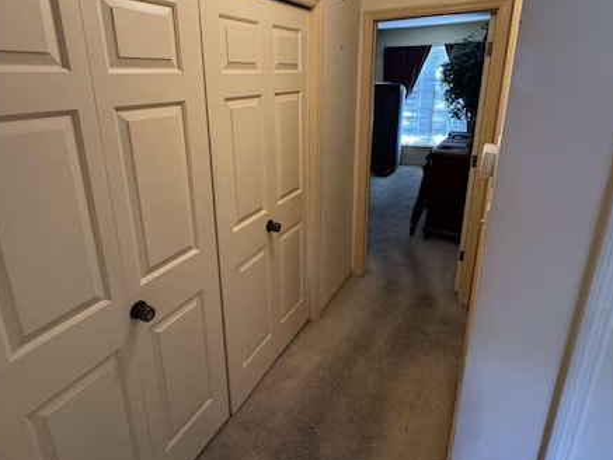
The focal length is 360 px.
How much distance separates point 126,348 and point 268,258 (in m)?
0.85

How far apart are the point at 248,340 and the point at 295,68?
1384 millimetres

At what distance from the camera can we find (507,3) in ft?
6.52

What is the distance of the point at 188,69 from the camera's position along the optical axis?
1.10m

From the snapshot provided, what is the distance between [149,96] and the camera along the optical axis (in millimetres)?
990

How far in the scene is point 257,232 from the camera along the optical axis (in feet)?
5.56

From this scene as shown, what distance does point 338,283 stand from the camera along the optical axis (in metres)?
2.79

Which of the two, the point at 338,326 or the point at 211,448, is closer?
the point at 211,448

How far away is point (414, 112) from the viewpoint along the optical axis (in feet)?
21.2

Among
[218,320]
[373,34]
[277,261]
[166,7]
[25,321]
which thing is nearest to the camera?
[25,321]

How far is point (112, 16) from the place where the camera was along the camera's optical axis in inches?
33.1

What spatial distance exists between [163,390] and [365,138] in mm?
2022

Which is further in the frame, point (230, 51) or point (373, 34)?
point (373, 34)

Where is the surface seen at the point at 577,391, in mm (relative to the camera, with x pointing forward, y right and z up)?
(833, 546, -321)

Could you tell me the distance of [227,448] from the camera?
5.45ft

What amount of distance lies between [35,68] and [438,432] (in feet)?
6.67

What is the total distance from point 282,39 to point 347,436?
184 cm

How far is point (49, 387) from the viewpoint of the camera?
2.98ft

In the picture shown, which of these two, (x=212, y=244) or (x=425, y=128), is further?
(x=425, y=128)

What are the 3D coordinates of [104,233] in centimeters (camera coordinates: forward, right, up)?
(95, -57, -1)

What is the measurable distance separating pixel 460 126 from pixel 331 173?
16.3ft

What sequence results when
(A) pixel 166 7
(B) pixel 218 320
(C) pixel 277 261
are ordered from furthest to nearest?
(C) pixel 277 261, (B) pixel 218 320, (A) pixel 166 7

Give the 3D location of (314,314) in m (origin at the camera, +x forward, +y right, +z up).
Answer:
(2.47, 0.04, -0.54)
